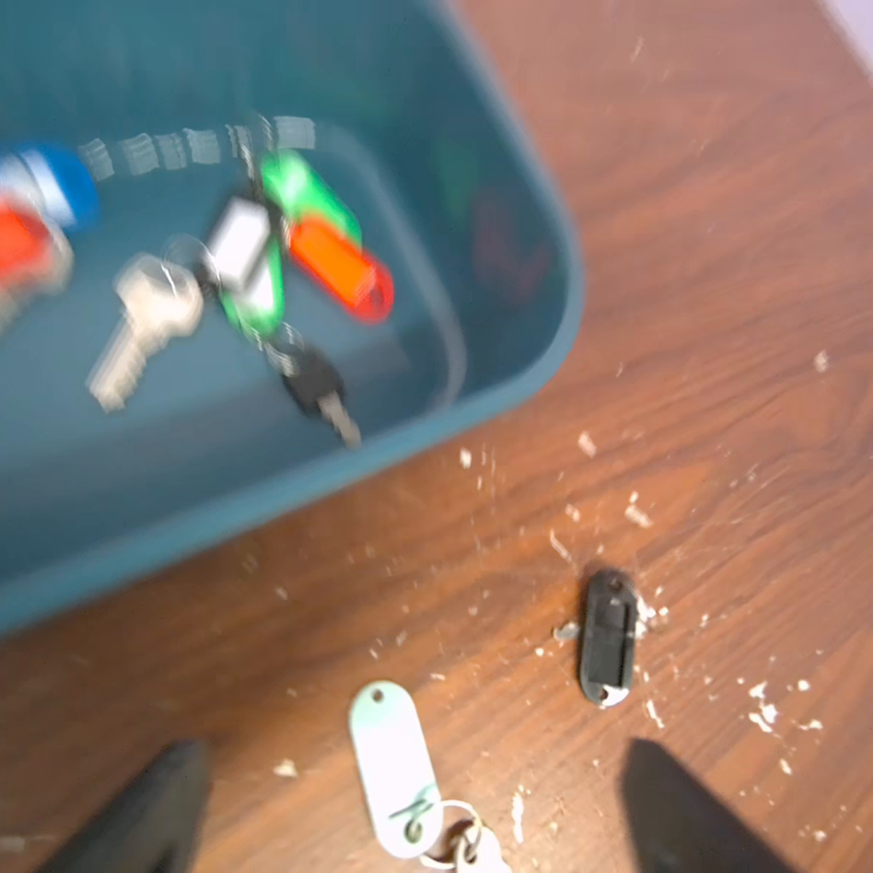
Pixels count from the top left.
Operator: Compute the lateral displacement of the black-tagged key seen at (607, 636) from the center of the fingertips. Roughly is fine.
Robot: Right: 3 in
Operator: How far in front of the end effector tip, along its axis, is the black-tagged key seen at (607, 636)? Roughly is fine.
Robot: 3 in
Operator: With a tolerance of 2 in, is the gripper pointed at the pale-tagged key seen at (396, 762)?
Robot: Nope
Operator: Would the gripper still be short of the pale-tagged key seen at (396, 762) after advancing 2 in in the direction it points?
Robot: Nope
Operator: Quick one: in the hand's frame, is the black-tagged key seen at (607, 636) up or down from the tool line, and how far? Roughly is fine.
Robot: Down: 2 in
